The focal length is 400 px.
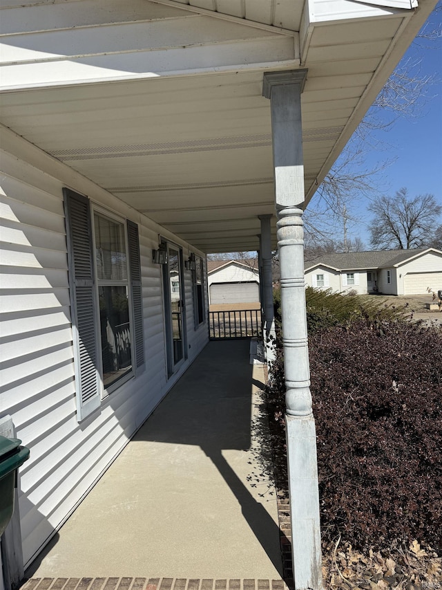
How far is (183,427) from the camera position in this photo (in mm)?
4555

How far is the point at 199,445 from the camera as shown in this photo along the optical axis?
13.2 feet

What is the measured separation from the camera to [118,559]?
2.36 meters

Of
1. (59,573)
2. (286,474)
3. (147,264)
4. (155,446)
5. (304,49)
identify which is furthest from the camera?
(147,264)

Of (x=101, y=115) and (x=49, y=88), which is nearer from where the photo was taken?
(x=49, y=88)

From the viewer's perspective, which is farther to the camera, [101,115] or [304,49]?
[101,115]

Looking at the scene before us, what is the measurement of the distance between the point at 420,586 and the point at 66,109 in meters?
3.18

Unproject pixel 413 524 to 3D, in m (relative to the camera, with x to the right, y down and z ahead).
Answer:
(1.11, 1.32, 2.29)

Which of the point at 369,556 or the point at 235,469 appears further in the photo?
the point at 235,469

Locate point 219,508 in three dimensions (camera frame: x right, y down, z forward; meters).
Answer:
(-0.01, 1.53, 2.88)

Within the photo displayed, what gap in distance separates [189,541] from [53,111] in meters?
2.69

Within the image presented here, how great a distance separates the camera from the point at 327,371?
10.2ft

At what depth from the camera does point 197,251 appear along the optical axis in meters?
10.6

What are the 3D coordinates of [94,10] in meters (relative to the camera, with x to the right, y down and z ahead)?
(-0.62, -1.39, 1.95)

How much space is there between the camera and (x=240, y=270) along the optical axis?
111ft

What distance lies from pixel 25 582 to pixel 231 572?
1138 mm

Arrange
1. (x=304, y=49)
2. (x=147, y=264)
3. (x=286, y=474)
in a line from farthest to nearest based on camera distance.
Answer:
1. (x=147, y=264)
2. (x=286, y=474)
3. (x=304, y=49)

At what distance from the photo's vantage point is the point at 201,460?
12.0 feet

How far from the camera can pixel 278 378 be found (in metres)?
3.92

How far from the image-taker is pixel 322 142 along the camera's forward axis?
291 centimetres

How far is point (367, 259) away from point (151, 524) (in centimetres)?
3263

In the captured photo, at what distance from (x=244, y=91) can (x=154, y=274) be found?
12.6 feet

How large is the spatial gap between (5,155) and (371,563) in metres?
3.17
